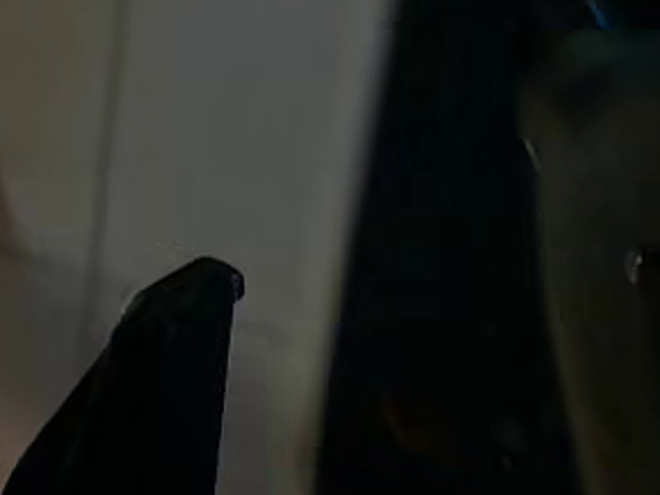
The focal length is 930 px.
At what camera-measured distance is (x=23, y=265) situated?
0.84 m

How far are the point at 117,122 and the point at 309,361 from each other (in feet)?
0.84

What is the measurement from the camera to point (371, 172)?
0.71m

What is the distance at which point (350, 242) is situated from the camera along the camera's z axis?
2.432ft

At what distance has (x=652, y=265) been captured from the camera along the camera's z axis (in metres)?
0.11

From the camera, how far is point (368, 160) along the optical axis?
28.07 inches

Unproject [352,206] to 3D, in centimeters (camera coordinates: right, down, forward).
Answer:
(2.0, -3.3, 73.1)

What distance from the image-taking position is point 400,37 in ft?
2.21

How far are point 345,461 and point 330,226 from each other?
0.21 m

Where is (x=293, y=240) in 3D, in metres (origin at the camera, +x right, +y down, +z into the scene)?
(-0.028, -0.006, 0.767)

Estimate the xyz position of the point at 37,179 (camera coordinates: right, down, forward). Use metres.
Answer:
(-0.255, -0.061, 0.815)

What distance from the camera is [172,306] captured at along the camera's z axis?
98mm

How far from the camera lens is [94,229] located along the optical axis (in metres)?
0.81

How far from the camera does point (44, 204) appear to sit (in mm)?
819
